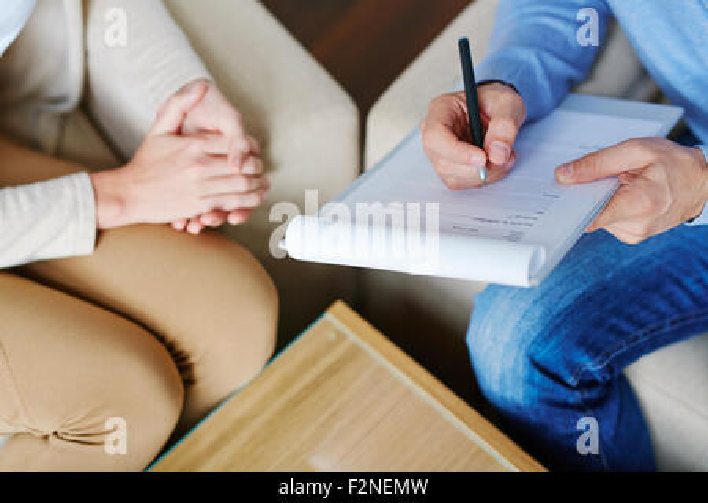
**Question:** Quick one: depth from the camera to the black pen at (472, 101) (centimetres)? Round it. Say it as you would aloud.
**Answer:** Eighty-four centimetres.

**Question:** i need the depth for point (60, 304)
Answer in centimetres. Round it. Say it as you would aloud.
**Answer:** Ninety-three centimetres.

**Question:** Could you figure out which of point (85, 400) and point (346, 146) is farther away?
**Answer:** Point (346, 146).

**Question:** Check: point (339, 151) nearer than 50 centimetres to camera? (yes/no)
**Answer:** No.

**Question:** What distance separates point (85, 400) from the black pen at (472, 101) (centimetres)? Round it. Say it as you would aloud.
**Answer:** Forty-four centimetres.

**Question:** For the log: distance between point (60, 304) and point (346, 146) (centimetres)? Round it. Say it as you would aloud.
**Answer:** Thirty-six centimetres.

